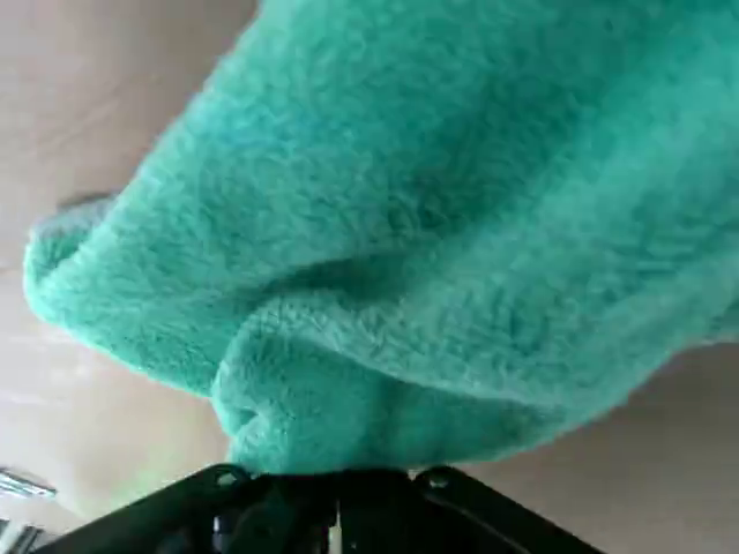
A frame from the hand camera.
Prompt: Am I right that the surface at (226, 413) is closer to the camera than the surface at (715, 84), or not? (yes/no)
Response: No.

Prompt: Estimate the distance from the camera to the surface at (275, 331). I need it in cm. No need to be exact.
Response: Estimated at 9cm.

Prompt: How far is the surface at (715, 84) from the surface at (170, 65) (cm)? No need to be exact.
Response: approx 9cm

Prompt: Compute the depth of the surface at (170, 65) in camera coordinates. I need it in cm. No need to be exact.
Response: It's roughly 8cm from the lens.

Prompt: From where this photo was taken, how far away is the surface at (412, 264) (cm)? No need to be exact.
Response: The surface at (412, 264) sits about 9cm away.

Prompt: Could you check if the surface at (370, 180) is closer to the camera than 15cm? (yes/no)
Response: Yes.

